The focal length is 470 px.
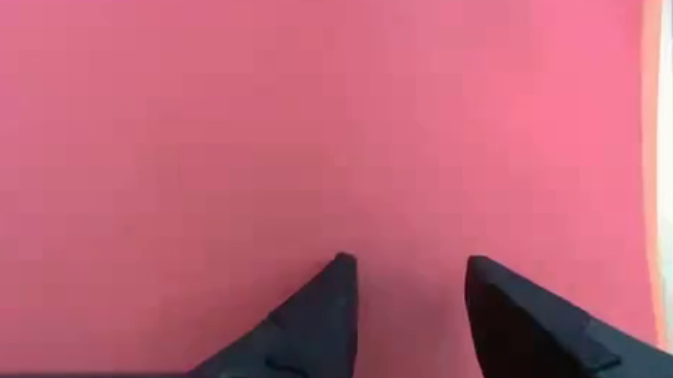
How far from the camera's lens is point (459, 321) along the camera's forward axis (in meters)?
0.111

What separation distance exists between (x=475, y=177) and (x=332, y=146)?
37mm

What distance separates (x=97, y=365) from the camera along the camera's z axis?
98mm

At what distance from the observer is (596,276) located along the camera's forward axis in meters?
0.119

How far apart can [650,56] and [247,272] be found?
5.22 inches

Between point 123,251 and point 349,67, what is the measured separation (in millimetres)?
67

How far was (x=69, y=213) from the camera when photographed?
10.2 cm

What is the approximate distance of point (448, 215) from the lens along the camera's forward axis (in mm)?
116

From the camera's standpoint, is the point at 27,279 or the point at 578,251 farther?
the point at 578,251

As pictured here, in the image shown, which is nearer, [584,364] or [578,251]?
[584,364]

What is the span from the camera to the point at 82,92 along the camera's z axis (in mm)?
106

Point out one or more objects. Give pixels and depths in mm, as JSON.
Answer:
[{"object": "pink-red sheet", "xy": [123, 108], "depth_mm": 107}]

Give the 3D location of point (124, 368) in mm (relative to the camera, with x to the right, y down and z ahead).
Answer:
(-43, 37, 99)

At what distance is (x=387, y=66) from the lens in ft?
0.394

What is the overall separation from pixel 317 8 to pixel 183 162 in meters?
0.050

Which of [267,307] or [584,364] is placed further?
[267,307]

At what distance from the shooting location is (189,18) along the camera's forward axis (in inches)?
4.45

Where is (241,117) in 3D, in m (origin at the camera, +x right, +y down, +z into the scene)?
(-0.022, -0.016, 0.112)
